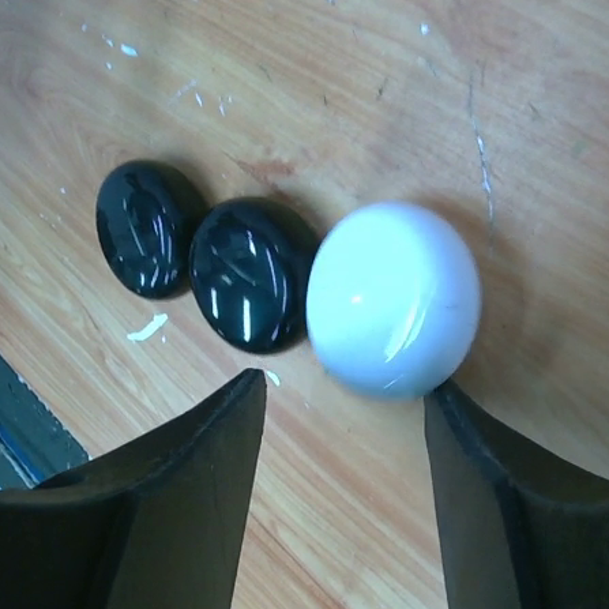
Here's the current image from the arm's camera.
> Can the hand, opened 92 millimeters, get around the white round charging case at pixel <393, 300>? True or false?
true
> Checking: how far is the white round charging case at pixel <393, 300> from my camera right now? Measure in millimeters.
118 millimeters
